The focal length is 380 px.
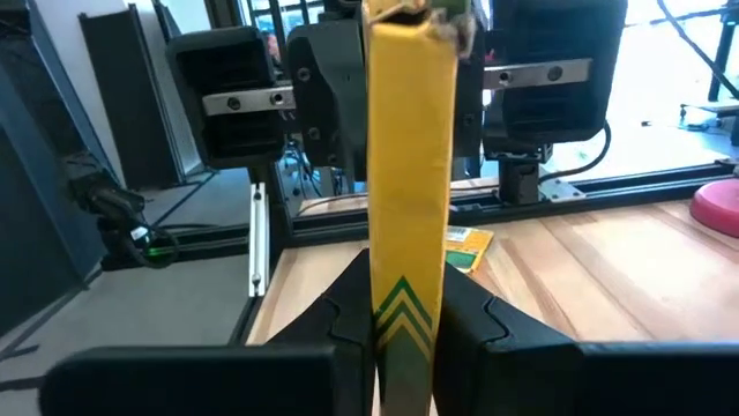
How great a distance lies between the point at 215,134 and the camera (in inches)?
7.30

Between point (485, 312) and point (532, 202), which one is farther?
point (532, 202)

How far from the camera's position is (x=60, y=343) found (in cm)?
171.0

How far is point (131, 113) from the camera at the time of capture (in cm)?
341.7

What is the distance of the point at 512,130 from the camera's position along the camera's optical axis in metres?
0.17

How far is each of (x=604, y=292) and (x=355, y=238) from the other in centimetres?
31.1

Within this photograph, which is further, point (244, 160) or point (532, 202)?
point (532, 202)

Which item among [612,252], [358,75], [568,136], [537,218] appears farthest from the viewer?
[537,218]

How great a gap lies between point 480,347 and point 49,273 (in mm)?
2717

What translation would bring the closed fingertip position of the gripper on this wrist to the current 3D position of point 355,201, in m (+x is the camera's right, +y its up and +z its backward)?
(-0.032, 0.026, -0.534)

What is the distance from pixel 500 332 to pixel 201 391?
1.84 inches

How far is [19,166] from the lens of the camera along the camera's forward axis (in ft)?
6.69

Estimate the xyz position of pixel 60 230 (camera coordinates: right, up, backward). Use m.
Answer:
(-1.779, -0.142, -2.161)

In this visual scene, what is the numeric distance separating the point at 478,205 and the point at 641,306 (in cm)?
23.8

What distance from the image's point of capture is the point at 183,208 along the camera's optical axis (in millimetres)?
2981

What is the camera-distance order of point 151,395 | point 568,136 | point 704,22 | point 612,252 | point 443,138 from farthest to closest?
point 704,22
point 612,252
point 568,136
point 443,138
point 151,395

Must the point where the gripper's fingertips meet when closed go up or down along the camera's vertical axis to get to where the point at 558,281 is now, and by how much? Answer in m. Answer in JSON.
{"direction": "down", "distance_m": 0.062}

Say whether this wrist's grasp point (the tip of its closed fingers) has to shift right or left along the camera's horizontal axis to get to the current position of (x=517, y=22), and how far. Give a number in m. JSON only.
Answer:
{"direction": "right", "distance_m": 0.053}

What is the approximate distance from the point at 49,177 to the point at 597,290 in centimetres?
274.7

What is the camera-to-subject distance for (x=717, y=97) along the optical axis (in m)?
3.17

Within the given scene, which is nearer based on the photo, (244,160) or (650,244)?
(244,160)

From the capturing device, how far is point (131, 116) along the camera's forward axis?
3.42 meters

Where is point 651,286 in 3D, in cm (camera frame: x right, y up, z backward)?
(28.5, -8.0, -37.4)

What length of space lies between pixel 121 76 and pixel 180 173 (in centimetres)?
97.1

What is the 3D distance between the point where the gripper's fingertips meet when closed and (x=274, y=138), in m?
0.11

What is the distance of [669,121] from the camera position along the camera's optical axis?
347.3cm

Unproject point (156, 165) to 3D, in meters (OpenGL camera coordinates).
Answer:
(-2.019, 0.385, -3.581)
